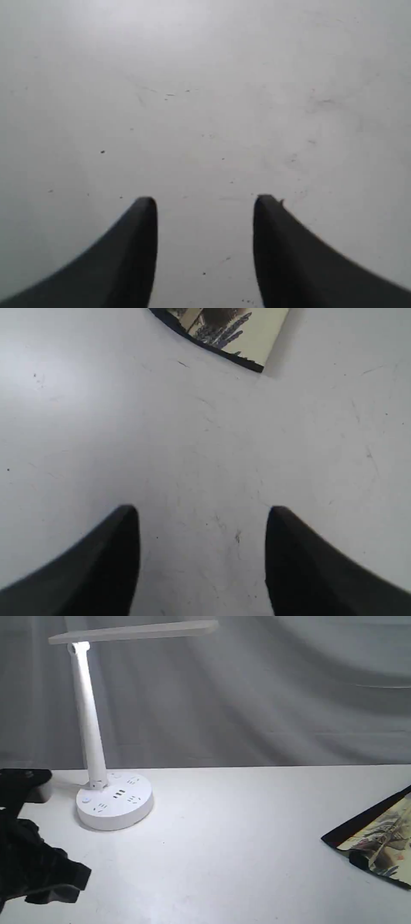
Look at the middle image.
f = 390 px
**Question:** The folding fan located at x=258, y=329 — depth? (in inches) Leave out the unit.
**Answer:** 10.4

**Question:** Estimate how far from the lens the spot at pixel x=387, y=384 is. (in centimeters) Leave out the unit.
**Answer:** 25.1

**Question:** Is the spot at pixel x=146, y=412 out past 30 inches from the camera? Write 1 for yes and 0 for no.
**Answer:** 0

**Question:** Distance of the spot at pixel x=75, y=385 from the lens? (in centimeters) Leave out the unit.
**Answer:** 29.6

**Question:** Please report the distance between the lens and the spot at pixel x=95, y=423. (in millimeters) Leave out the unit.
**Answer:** 291

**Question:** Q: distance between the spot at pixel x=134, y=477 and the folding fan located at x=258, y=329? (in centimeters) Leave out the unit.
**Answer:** 13.5

